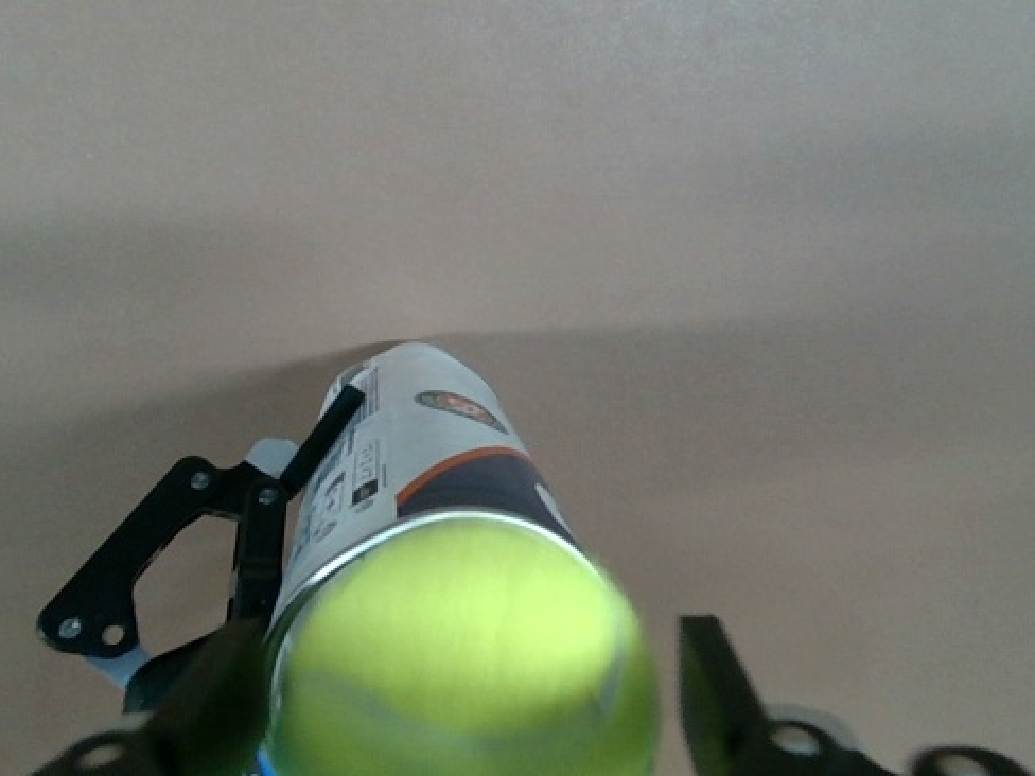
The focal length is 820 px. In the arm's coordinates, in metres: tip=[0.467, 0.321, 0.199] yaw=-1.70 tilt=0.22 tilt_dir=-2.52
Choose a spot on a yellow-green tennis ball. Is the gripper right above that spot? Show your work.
Yellow-green tennis ball: pixel (471, 690)
Spot straight below the gripper: (472, 641)
Gap right in the picture ≈ -0.002 m
Gap up in the picture ≈ 0.001 m
Picture right, in the arm's axes = (cos(yaw), sin(yaw)) = (cos(-1.70), sin(-1.70)) = (-0.129, -0.992)
Picture up, in the arm's axes = (-sin(yaw), cos(yaw)) = (0.992, -0.129)
Move = gap right × picture right + gap up × picture up = -0.002 × (-0.129, -0.992) + 0.001 × (0.992, -0.129) = (0.001, 0.002) m
New position = tip + move = (0.467, 0.321) + (0.001, 0.002) = (0.468, 0.323) m
Distance to move = √(0.001² + 0.002²) = 0.002 m
Lined up (within 0.02 m)? 0.002 < 0.02, so yes
